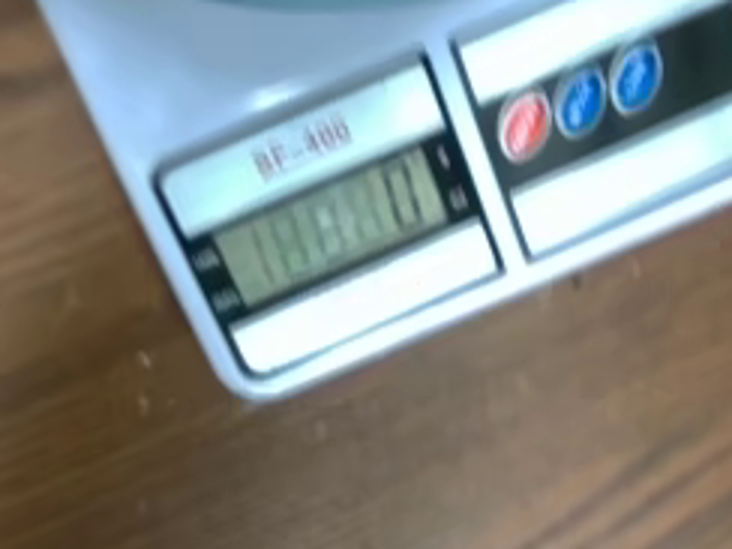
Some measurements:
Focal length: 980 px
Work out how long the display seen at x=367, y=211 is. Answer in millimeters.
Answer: 52 millimeters
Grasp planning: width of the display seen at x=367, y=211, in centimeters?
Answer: 1.9 centimeters
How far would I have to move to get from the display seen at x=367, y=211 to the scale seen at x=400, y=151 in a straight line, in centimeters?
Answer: 1.6 centimeters
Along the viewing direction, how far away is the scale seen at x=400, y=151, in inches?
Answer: 8.8 inches
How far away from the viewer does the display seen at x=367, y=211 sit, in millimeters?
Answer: 227 millimeters
